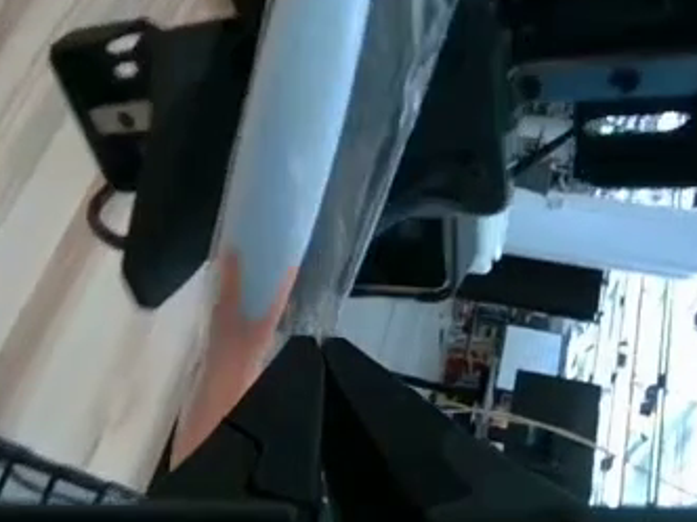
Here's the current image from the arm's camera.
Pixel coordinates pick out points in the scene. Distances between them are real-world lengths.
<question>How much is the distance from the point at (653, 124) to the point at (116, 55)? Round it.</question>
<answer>approximately 15 cm</answer>
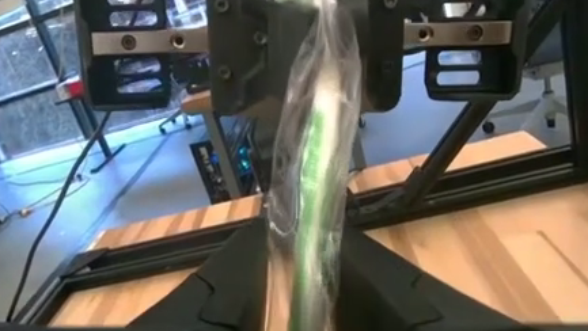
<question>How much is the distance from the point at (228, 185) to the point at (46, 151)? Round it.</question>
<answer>approximately 371 cm</answer>
